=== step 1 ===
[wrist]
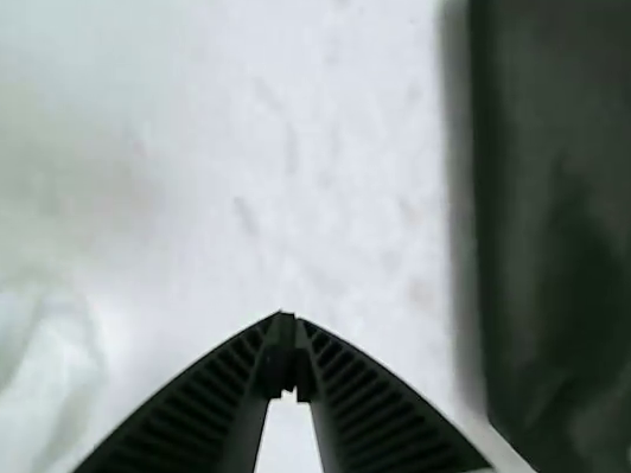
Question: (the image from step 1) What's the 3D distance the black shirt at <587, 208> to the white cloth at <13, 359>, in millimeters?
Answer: 198 millimetres

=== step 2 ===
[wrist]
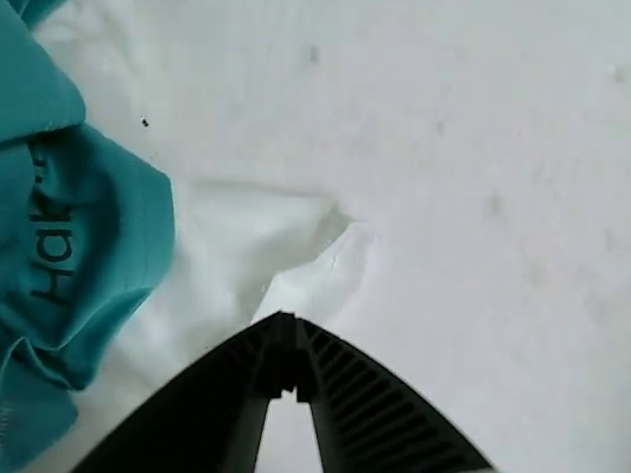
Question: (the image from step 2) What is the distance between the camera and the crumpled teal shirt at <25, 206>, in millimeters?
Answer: 198 millimetres

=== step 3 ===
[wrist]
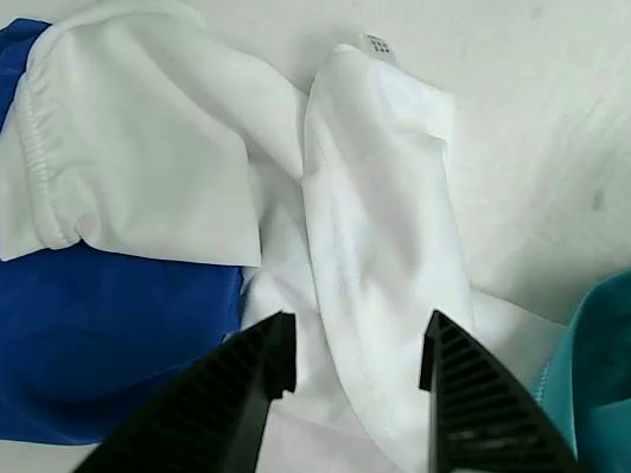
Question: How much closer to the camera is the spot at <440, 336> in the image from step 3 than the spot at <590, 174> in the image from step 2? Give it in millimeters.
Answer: 116 millimetres

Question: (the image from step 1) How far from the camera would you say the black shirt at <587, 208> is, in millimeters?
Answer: 174 millimetres

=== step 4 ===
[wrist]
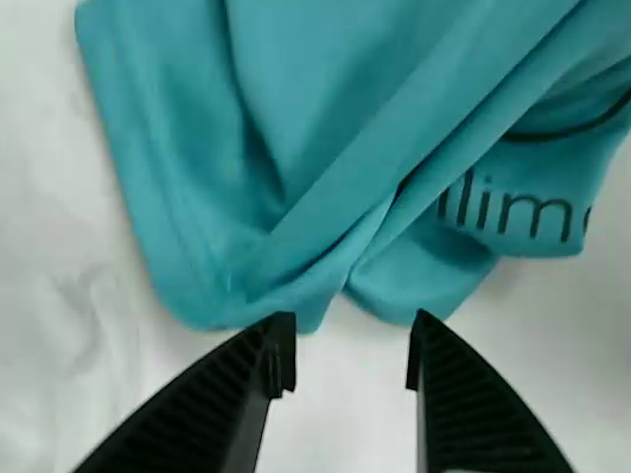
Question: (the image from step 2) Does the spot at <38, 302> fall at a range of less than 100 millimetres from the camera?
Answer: no

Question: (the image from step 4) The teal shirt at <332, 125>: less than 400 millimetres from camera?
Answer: yes

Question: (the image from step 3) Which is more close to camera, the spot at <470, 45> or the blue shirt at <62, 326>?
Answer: the blue shirt at <62, 326>

